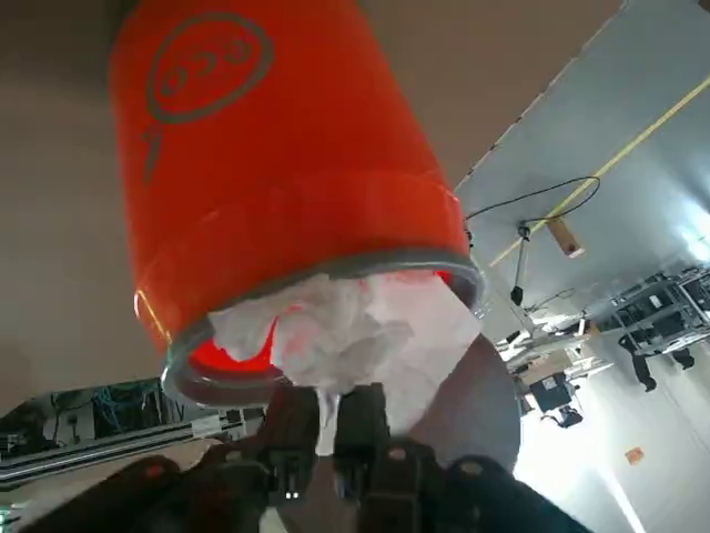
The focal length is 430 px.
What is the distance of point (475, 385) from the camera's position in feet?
0.72

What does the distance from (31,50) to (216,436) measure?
1.20 metres

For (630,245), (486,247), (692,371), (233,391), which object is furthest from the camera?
(692,371)

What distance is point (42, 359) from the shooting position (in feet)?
1.75

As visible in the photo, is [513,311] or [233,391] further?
[513,311]

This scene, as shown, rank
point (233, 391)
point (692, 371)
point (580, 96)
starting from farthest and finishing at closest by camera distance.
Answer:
point (692, 371) → point (580, 96) → point (233, 391)

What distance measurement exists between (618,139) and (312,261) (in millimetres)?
2275

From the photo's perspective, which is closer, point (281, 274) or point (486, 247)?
point (281, 274)

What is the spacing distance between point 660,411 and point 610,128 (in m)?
4.80

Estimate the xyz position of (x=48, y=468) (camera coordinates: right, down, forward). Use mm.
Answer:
(-768, 488, 1054)

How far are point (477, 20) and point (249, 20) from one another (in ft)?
0.67

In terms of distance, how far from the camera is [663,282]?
15.530ft

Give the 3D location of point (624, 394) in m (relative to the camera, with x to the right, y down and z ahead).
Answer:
(3.200, 1.490, 5.126)

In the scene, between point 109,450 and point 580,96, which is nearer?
point 109,450

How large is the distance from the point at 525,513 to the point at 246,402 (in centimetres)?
20.4

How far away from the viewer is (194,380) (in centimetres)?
21.8

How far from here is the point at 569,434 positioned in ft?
15.51

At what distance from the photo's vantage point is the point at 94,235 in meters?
0.38

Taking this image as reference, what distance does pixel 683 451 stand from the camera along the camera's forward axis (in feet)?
16.63

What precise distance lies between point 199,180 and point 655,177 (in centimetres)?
294.2

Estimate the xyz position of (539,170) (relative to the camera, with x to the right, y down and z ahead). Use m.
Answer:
(0.842, -0.467, 1.985)

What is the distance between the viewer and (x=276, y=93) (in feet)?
0.59

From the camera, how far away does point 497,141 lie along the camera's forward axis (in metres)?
0.47
